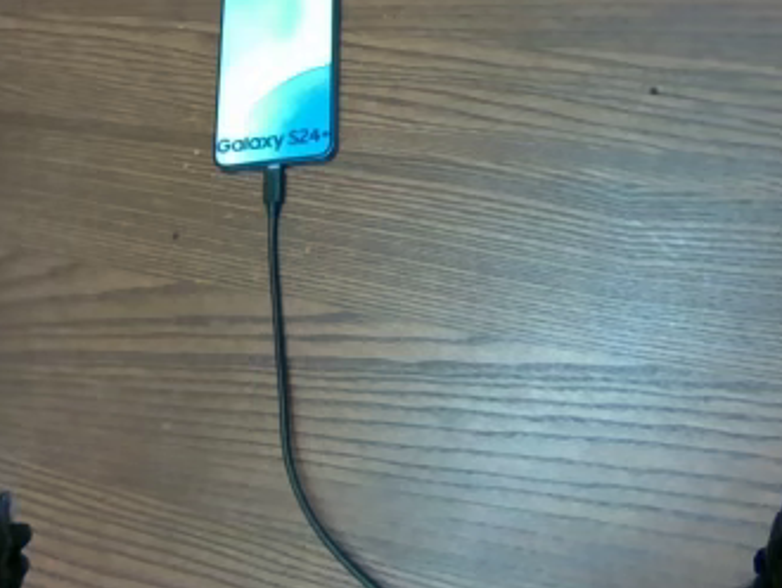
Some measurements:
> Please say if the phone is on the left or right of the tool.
Left
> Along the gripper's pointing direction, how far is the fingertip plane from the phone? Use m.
0.385 m
